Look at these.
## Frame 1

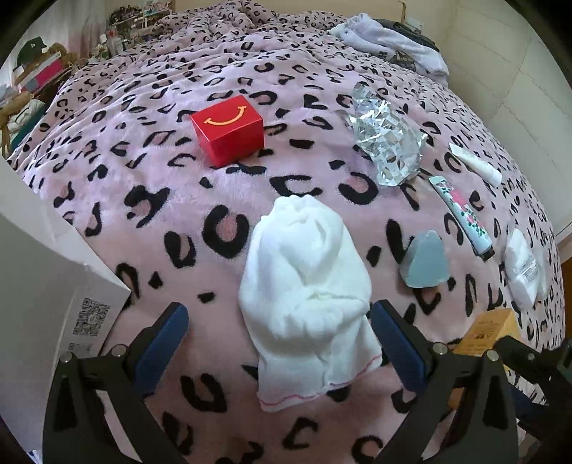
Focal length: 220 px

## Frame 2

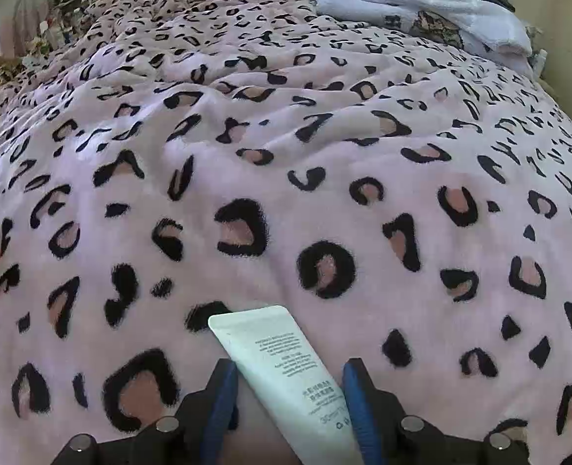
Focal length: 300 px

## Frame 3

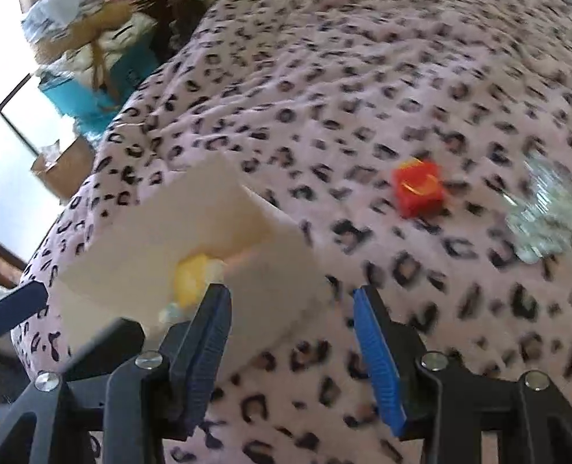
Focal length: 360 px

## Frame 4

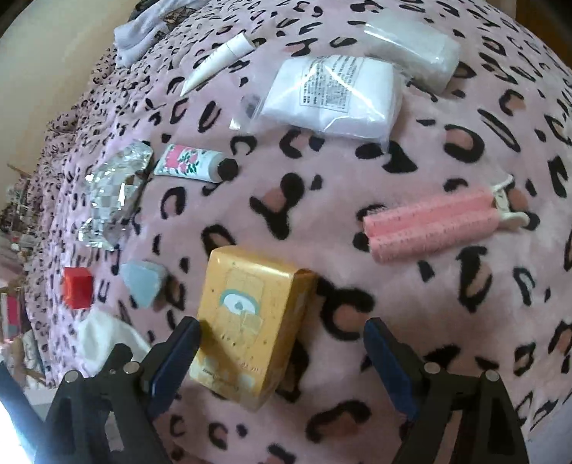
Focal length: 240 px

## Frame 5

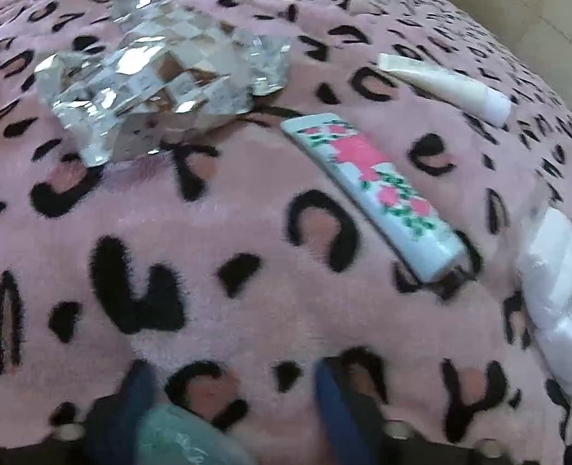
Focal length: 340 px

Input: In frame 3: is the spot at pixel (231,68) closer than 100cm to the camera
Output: yep
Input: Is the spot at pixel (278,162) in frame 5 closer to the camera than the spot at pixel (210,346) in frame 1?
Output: nope
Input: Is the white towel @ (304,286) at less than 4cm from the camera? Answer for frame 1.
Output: nope
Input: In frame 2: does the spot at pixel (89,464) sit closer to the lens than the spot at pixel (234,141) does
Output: yep
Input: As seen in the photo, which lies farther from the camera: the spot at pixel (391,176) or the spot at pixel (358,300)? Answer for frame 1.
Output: the spot at pixel (391,176)
